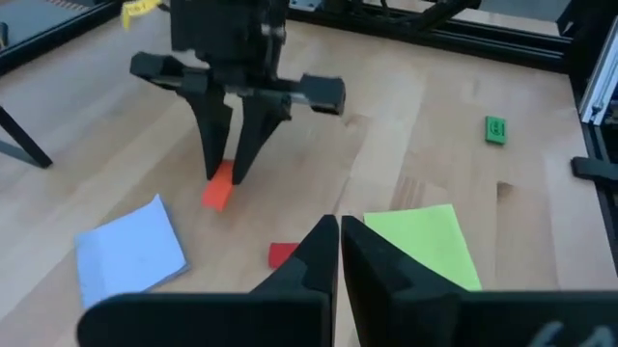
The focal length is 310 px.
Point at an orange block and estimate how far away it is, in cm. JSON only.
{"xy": [217, 192], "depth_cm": 26.6}
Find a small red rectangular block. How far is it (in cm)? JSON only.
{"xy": [280, 249], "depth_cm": 25.5}
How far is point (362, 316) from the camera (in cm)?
8.0
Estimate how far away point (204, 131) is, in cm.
26.2
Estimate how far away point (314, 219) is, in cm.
28.0
